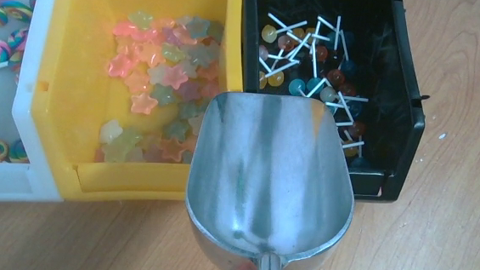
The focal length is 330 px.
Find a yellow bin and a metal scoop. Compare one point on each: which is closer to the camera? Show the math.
Yellow bin: at (77, 97), depth ~ 22.5 cm
Metal scoop: at (269, 198), depth ~ 11.0 cm
Comparison: 11.0 < 22.5
Closer: metal scoop
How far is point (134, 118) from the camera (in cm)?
27.2
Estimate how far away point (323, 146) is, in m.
0.128
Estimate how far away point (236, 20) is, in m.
0.223
